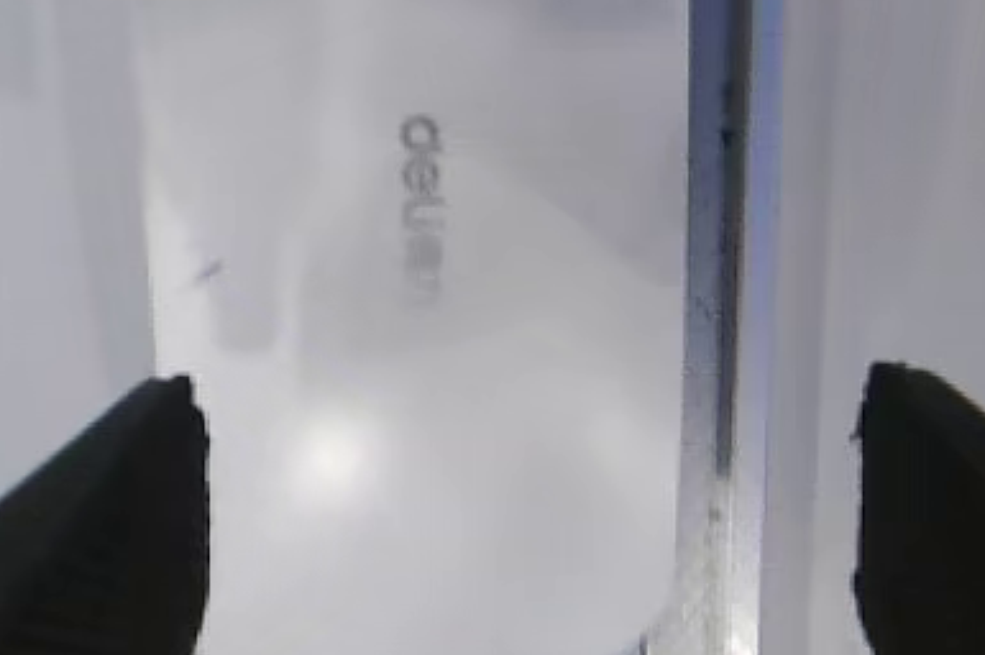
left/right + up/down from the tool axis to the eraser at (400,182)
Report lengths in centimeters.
left by 1.5 and up by 1.3
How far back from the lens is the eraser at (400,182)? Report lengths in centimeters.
14.6
